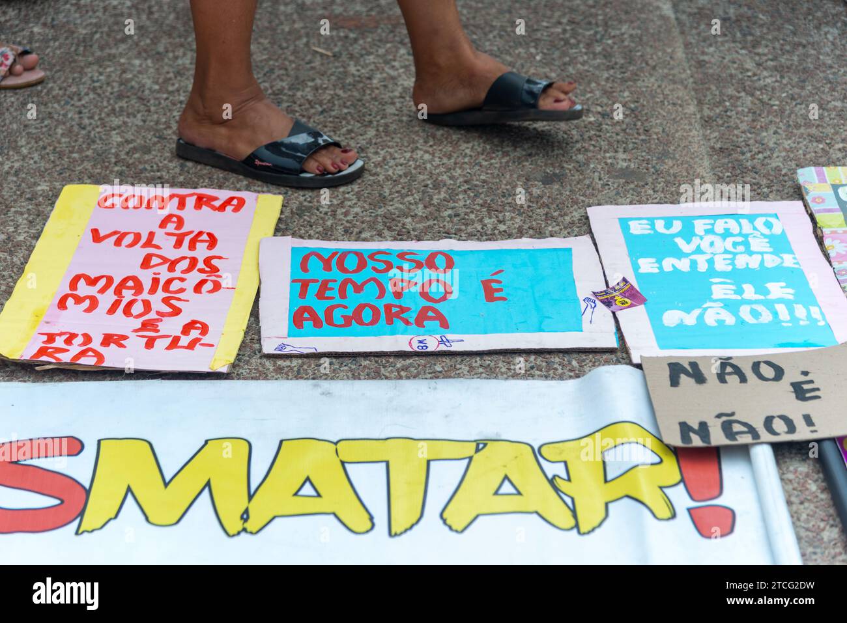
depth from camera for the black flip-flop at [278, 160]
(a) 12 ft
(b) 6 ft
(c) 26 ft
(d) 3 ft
b
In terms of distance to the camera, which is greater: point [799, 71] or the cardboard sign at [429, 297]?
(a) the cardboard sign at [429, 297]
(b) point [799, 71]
b
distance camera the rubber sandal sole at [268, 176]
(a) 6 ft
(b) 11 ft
a
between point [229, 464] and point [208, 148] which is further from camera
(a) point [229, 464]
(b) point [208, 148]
b
